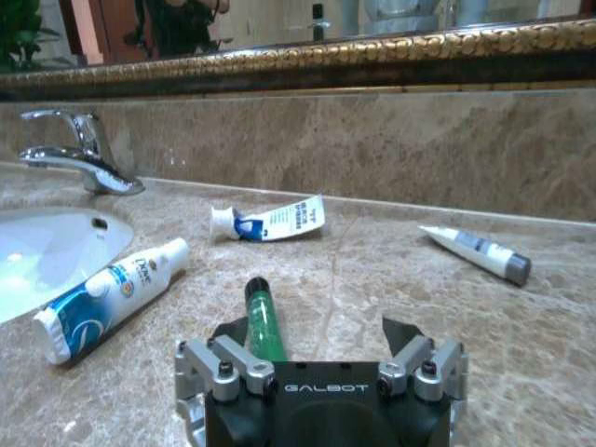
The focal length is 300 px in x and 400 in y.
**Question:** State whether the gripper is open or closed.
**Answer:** Open

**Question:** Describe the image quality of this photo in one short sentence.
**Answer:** The scene is adequately lit, but the picture is a little soft and lacks fine detail.

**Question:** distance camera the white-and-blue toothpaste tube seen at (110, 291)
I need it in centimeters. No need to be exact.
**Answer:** Roughly 27 cm

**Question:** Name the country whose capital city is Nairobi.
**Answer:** Kenya

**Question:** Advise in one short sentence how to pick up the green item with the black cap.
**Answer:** Grip it gently across its narrow sides near the middle, without squeezing hard.

